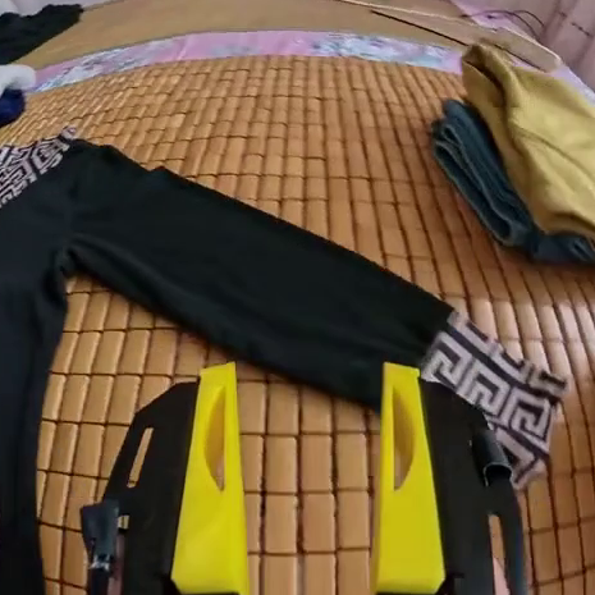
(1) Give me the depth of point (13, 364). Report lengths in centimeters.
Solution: 26.3 cm
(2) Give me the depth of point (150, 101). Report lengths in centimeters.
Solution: 52.3 cm
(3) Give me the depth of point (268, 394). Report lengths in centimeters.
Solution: 25.7 cm
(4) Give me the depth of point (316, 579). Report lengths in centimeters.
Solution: 18.4 cm
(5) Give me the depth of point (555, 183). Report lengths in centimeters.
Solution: 28.0 cm
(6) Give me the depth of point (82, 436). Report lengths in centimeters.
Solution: 23.4 cm
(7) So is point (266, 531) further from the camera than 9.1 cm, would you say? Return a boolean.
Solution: true
